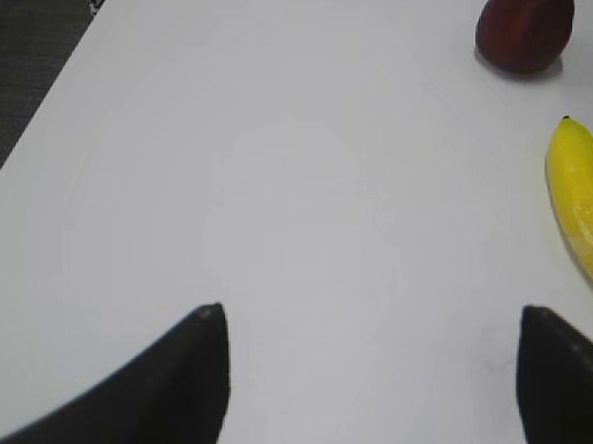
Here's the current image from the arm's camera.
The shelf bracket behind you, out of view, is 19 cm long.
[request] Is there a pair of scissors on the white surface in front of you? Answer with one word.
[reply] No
[request] how far do the fingers have to go forward to get to the dark red apple @ x=524, y=20
[reply] The forward distance from the fingertips along the gripper's axis to the dark red apple @ x=524, y=20 is 369 mm.
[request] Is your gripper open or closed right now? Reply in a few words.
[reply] It is open.
[request] What is the two-direction offset between the gripper axis and the dark red apple @ x=524, y=20?
[reply] For the TCP to aim directly at the dark red apple @ x=524, y=20, the required in-plane correction is 122 mm right and 46 mm up.
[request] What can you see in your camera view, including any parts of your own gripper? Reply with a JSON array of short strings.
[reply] ["white tabletop", "yellow banana", "dark red round fruit", "two dark gripper fingers"]
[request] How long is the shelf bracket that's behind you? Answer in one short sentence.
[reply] The shelf bracket is 19 cm long.
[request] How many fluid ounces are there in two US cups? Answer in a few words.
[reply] 16 fluid ounces
